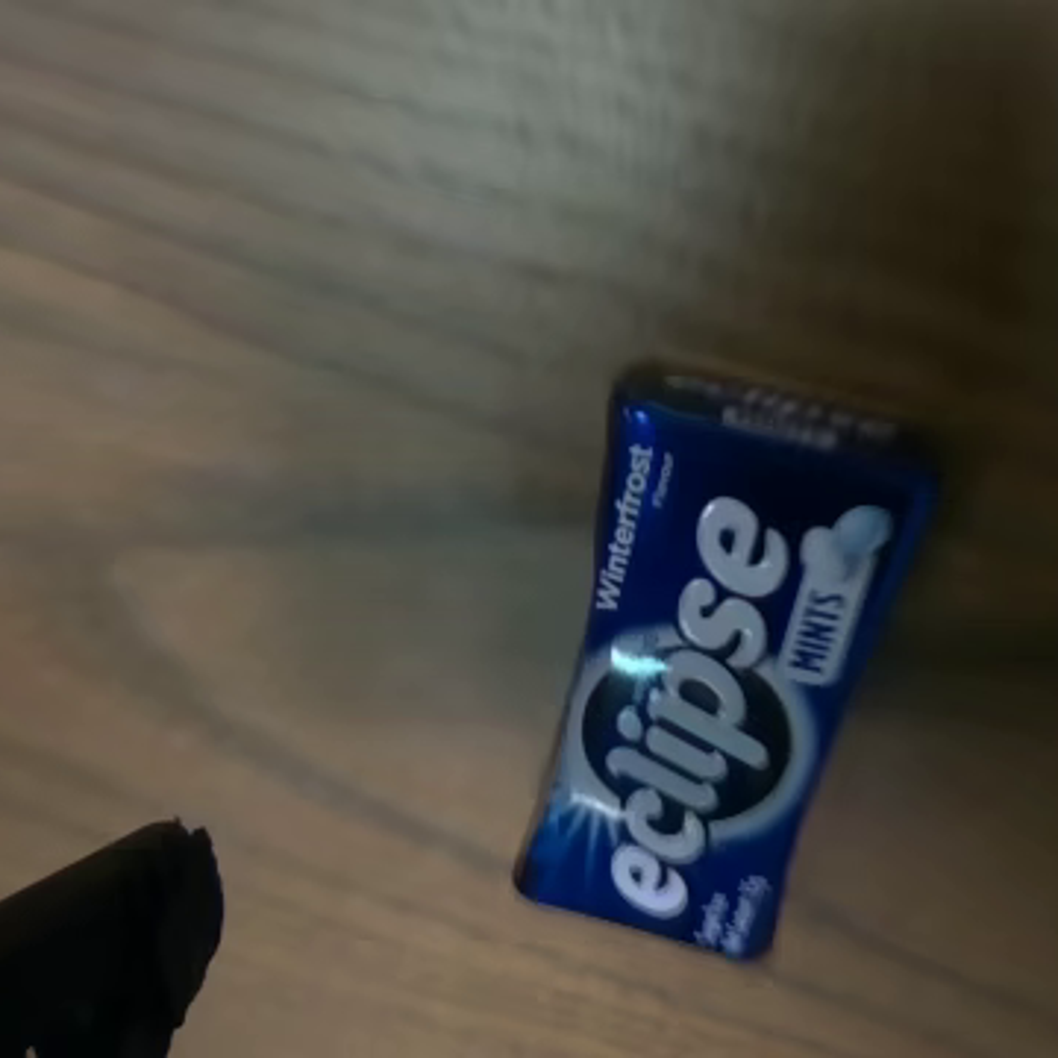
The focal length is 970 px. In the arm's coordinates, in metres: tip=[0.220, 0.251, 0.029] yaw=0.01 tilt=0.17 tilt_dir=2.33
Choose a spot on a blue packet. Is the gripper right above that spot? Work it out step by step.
Blue packet: at (768, 489)
Going straight down, the gripper lands at: (708, 679)
Gap right in the picture ≈ 0.006 m
Gap up in the picture ≈ 0.027 m
Picture right, in the arm's axes = (cos(yaw), sin(yaw)) = (cos(0.01), sin(0.01)) = (1.000, 0.010)
Picture up, in the arm's axes = (-sin(yaw), cos(yaw)) = (-0.010, 1.000)
Move = gap right * picture right + gap up * picture up = 0.006 * (1.000, 0.010) + 0.027 * (-0.010, 1.000) = (0.006, 0.027) m
Target = tip + move = (0.220, 0.251) + (0.006, 0.027) = (0.226, 0.278) m
Length of the move = sqrt(0.006^2 + 0.027^2) = 0.028 m
Lined up (within 0.02 m)? 0.028 >= 0.02, so no
